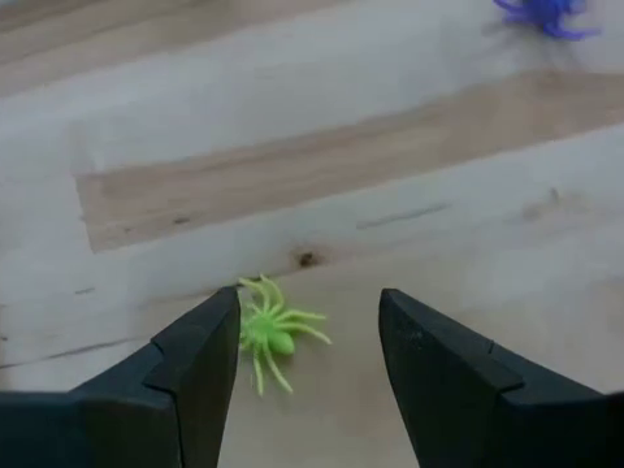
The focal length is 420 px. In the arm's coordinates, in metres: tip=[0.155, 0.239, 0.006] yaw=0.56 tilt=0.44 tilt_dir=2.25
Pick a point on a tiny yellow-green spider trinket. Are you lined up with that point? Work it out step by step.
Tiny yellow-green spider trinket: pixel (271, 320)
Where the gripper would land: (313, 306)
Offset right in the image: about -0.013 m
Offset up in the image: about -0.004 m
Image right, in the arm's axes = (cos(yaw), sin(yaw)) = (cos(0.56), sin(0.56)) = (0.847, 0.531)
Image up, in the arm's axes = (-sin(yaw), cos(yaw)) = (-0.531, 0.847)
Move = offset right * image right + offset up * image up = -0.013 * (0.847, 0.531) + (-0.004) * (-0.531, 0.847) = (-0.009, -0.010) m
Goal = tip + move = (0.155, 0.239) + (-0.009, -0.010) = (0.146, 0.229) m
Length of the move = sqrt((-0.009)^2 + (-0.010)^2) = 0.013 m
Lined up (within 0.02 m)? 0.013 < 0.02, so yes
